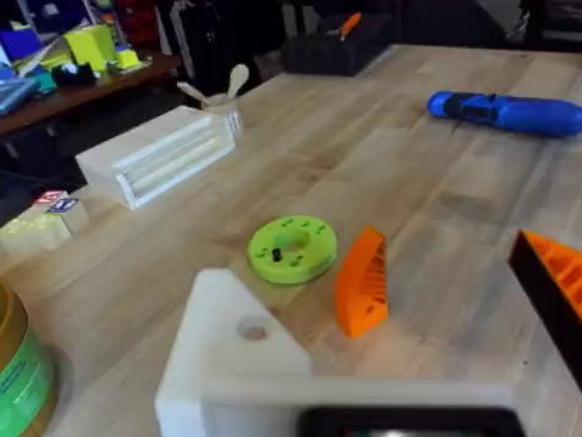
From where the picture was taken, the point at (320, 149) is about 0.644 metres away.
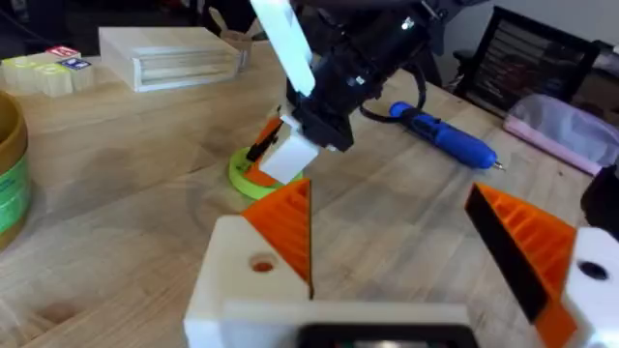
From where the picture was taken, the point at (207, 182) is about 0.412 metres away.
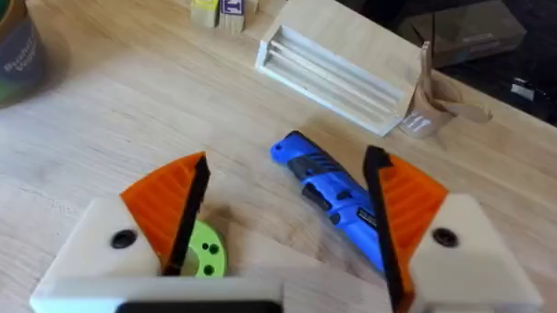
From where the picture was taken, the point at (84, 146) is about 0.358 metres away.
